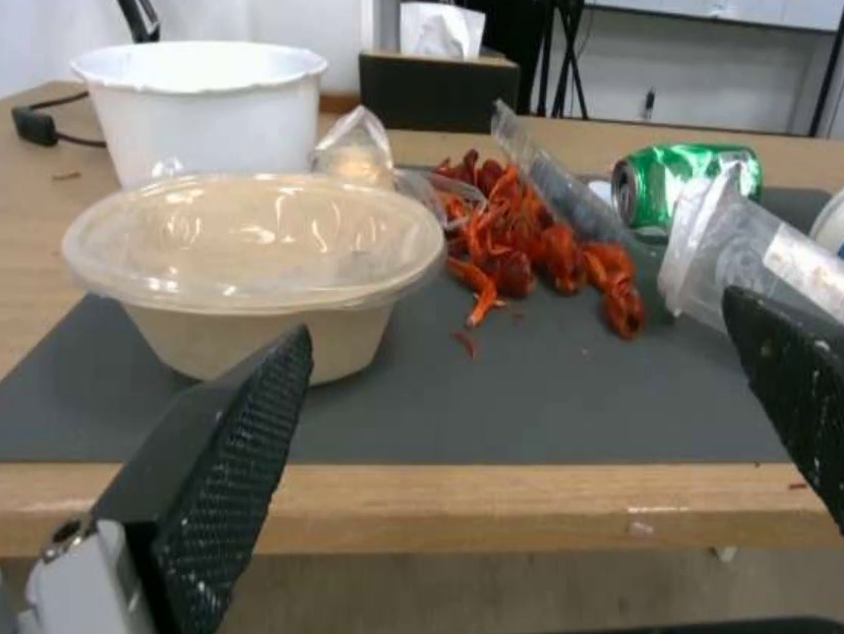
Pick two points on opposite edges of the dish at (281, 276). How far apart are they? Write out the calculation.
Real span ≈ 17.5 cm
Edges: (67, 265), (418, 284)
Apparent span = √((418 − 67)² + (284 − 265)²) = 352 px
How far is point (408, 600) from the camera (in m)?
1.044
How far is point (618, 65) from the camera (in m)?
2.772
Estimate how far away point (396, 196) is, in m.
0.347
